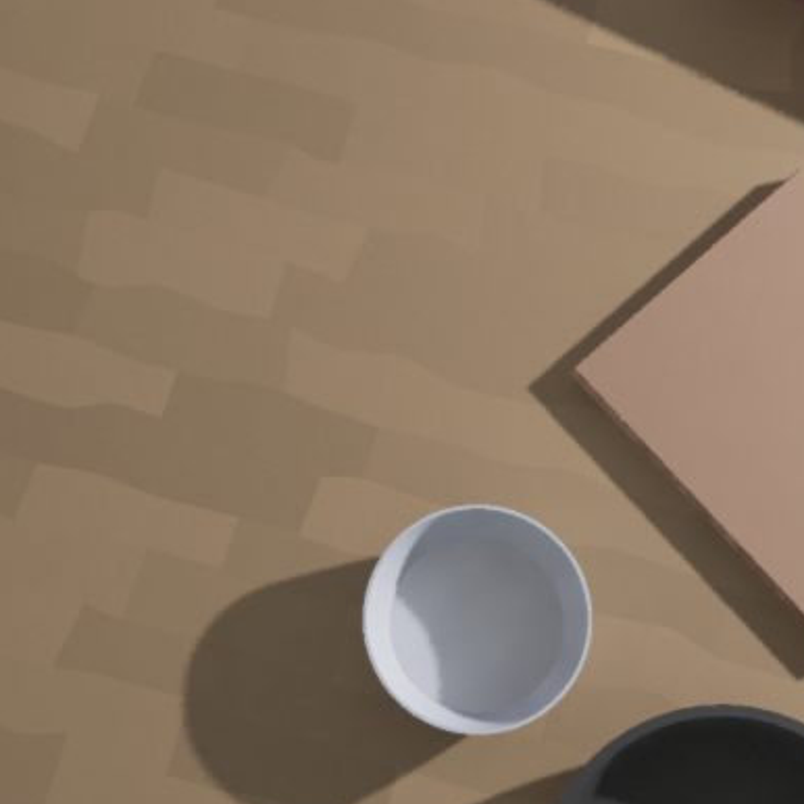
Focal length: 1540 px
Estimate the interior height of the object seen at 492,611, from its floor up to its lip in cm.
2.3 centimetres
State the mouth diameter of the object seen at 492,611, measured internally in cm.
6.4 centimetres
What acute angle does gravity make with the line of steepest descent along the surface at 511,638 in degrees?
90 deg
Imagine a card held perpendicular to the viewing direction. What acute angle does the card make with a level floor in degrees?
13 deg
